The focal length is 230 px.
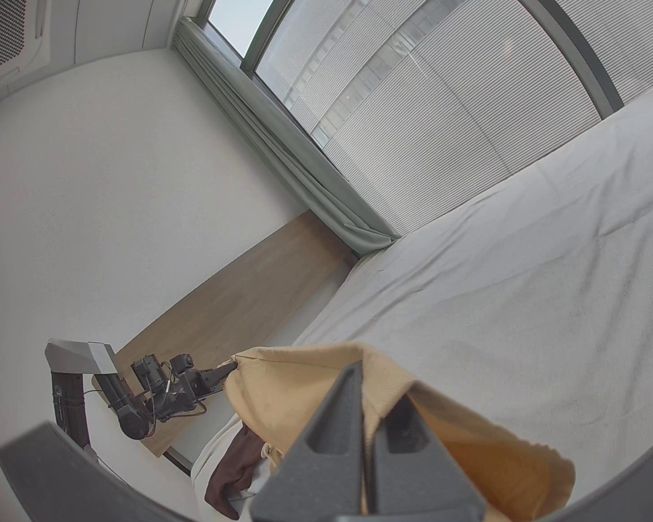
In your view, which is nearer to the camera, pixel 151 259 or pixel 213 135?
pixel 151 259

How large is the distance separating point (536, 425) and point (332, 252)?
52.92 inches

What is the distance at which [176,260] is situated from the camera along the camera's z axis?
102.9 centimetres

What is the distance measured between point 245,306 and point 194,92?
163.4cm

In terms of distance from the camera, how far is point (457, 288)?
494 mm

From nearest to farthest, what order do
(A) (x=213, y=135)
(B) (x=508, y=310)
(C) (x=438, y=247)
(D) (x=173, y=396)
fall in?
1. (B) (x=508, y=310)
2. (D) (x=173, y=396)
3. (C) (x=438, y=247)
4. (A) (x=213, y=135)

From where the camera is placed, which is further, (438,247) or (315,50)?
(315,50)

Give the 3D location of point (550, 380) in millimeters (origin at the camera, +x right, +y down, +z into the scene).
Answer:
(258, 153, 179)

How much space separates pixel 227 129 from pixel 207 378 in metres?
1.630

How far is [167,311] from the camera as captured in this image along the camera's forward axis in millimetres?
907

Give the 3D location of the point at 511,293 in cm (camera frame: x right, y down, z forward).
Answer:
(33.4, 6.8, 34.0)

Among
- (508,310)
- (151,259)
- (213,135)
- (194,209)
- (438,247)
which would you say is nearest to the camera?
(508,310)

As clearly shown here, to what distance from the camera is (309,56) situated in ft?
3.632

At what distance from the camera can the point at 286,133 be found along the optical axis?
1.270m

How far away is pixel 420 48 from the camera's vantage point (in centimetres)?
77.5

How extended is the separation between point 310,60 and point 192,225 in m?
1.175

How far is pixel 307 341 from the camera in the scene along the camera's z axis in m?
0.945

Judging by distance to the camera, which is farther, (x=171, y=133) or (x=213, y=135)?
(x=213, y=135)

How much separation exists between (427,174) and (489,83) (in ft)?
1.833

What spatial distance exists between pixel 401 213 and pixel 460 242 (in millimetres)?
694

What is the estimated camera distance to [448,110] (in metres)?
0.871

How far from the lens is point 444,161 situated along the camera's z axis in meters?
1.012

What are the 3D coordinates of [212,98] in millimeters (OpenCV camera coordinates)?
(-928, -1215, 1470)
